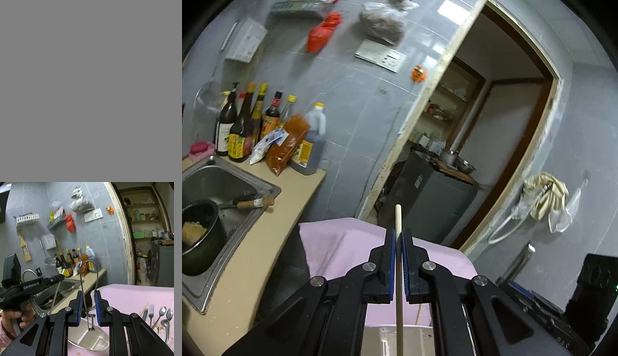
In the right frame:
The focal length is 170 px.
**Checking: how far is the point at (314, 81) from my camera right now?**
0.475 m

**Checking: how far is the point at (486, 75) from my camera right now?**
1.499 m

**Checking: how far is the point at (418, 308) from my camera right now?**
0.315 m

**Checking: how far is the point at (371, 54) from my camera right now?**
0.452 m

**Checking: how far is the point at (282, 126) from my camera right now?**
0.469 m

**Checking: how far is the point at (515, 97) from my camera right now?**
1.089 m

